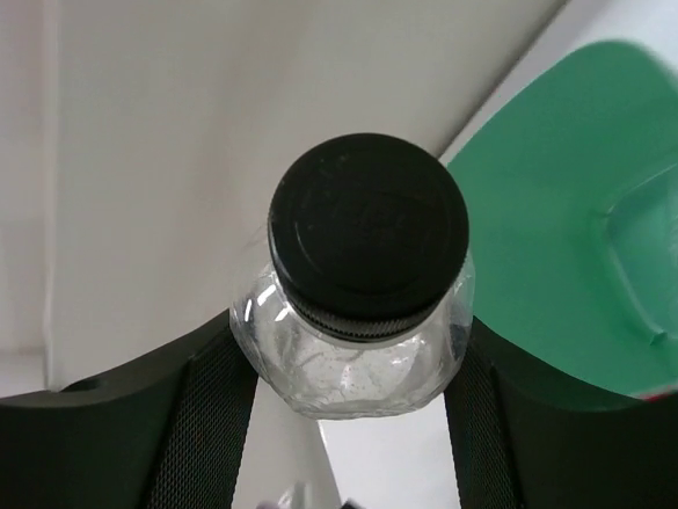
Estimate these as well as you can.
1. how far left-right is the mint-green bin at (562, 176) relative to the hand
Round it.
Right: 17 cm.
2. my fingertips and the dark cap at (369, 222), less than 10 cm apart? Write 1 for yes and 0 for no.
1
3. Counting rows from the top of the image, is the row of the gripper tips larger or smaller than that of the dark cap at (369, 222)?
Larger.
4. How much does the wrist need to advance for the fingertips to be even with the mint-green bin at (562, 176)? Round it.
Approx. 22 cm.
